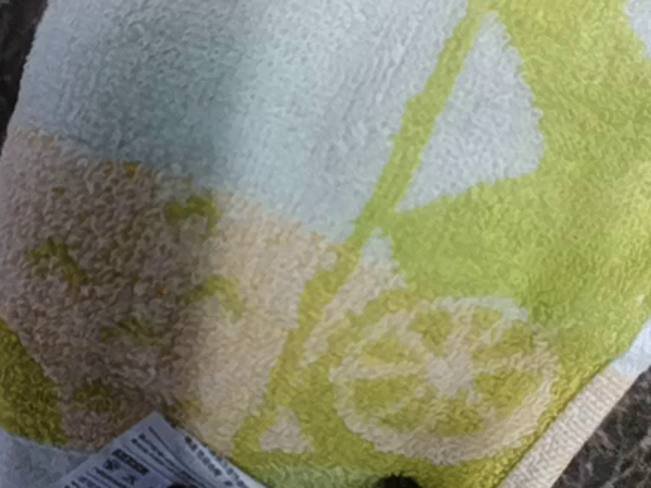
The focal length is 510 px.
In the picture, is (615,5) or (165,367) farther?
(165,367)

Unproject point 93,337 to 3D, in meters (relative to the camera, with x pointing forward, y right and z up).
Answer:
(0.091, -0.045, -0.018)

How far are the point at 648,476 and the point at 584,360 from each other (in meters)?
0.039

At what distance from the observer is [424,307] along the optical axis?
8.5 centimetres

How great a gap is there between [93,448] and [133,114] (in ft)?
0.233

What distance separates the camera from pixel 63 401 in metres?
0.095

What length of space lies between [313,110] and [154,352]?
5.3 centimetres

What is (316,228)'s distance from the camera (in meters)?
0.084

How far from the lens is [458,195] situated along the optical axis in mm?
80

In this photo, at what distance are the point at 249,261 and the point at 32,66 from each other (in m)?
0.056

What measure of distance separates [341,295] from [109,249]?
0.042 metres

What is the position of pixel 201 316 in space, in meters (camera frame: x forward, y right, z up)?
(0.089, -0.022, -0.013)

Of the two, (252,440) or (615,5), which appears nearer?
(615,5)

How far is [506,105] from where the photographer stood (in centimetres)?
7.6

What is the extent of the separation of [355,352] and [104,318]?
1.86 inches

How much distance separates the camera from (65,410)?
9.5 centimetres

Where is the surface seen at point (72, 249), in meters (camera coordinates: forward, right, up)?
(0.087, -0.047, -0.001)

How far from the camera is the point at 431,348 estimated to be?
0.087 metres

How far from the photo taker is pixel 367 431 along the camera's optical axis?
91 millimetres

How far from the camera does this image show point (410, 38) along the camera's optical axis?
2.96 inches
